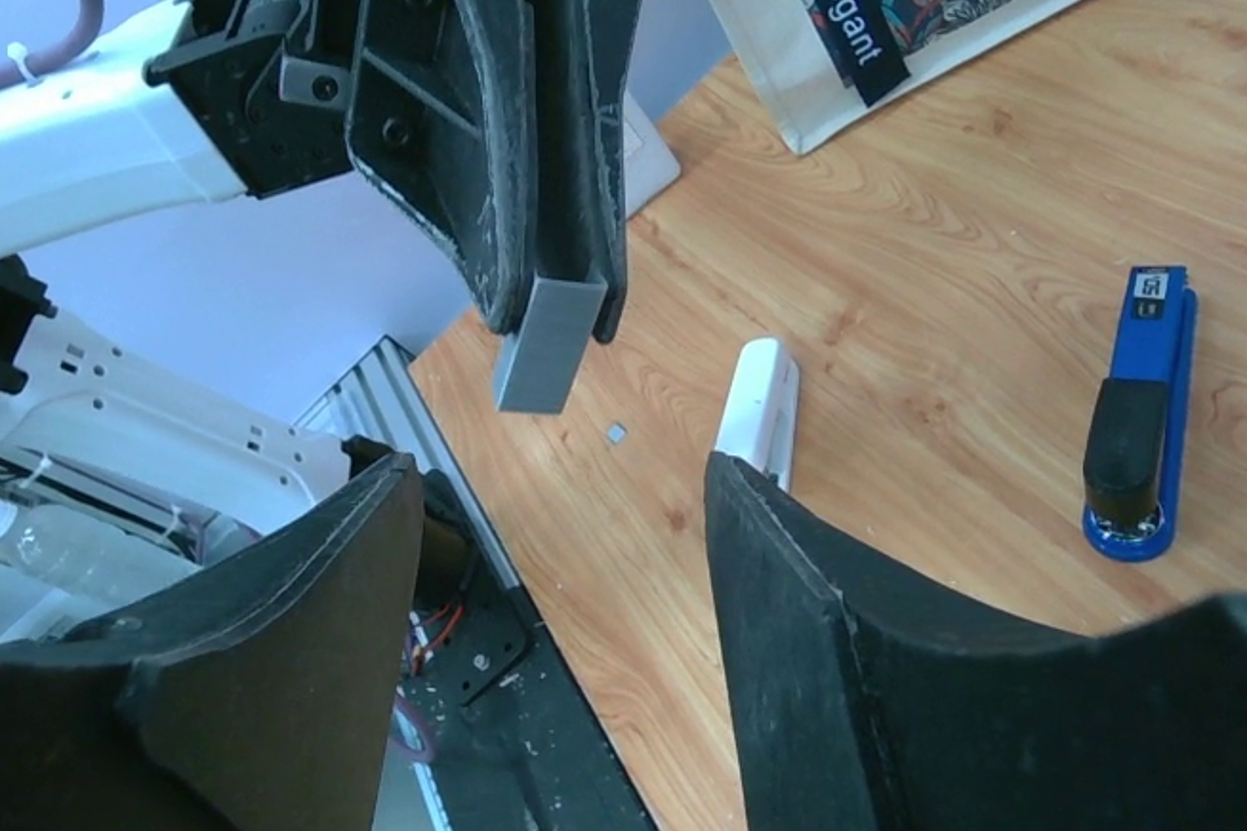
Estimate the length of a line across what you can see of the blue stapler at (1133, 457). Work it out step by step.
Real size ≈ 15.0 cm
Edge pixels: (1123, 561), (1152, 267)
Apparent size = sqrt((1152 - 1123)^2 + (561 - 267)^2) = 295 px
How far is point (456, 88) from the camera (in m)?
0.166
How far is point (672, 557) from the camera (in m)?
0.532
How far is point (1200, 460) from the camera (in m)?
0.393
